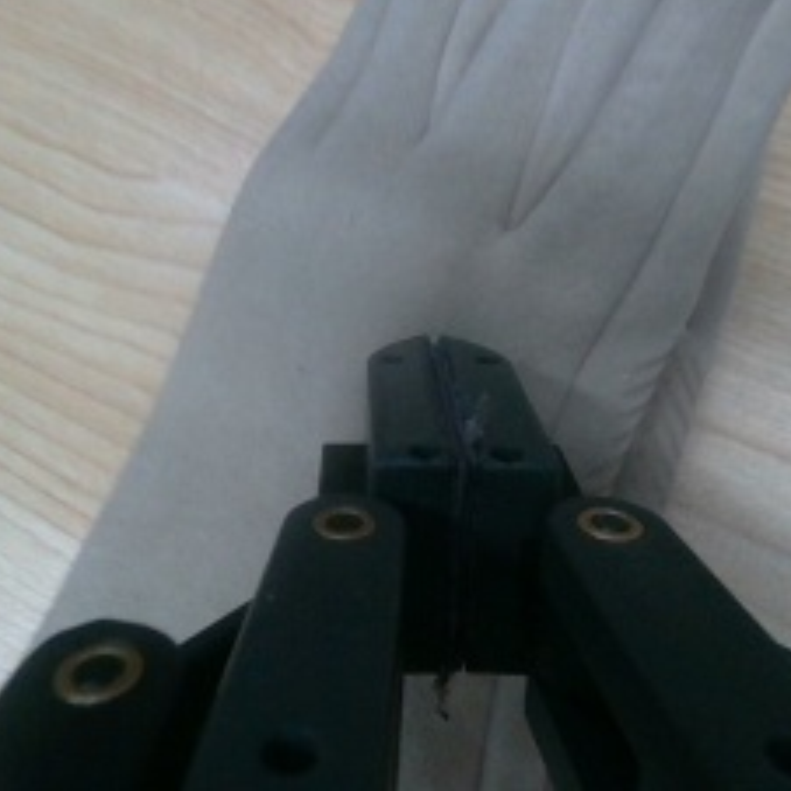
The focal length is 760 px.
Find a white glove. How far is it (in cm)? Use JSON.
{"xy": [498, 194], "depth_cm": 14.5}
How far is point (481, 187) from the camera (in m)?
0.146
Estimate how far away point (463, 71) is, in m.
0.163
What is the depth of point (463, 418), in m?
0.085
